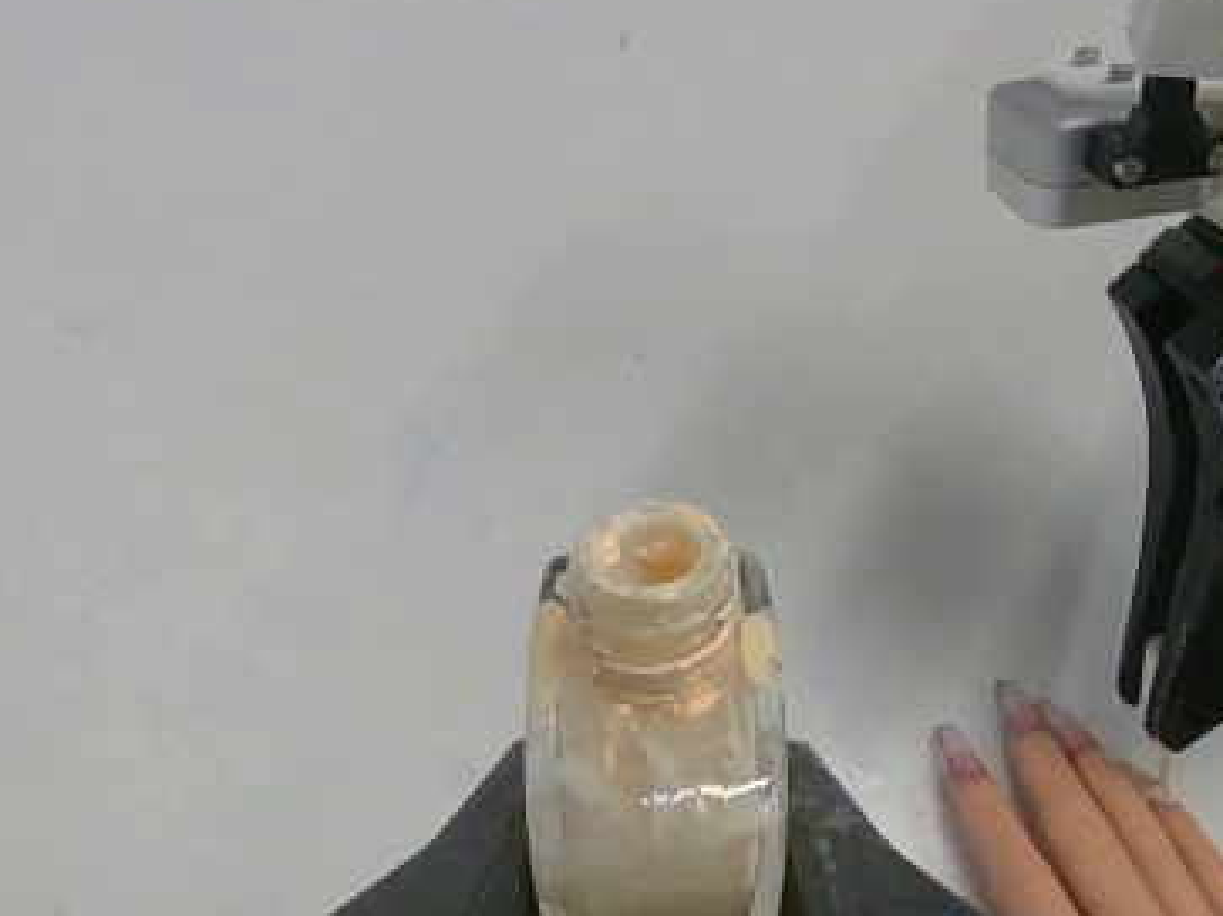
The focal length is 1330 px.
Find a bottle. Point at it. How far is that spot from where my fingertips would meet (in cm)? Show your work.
Where the fingertips would meet: pixel (667, 769), depth ≈ 14.9 cm
Bottle: pixel (655, 715), depth ≈ 10.5 cm
Forward = object depth - fingertip depth = 10.5 - 14.9 = -4.4 cm
Right of the fingertips ≈ 0.0 cm
Down from the fingertips ≈ -0.9 cm
Total distance = √(forward² + right² + down²) = √((-4.4)² + 0.0² + (-0.9)²) = 4.5 cm
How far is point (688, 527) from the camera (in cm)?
10.7
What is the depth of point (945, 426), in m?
0.452
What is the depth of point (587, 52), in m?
0.531
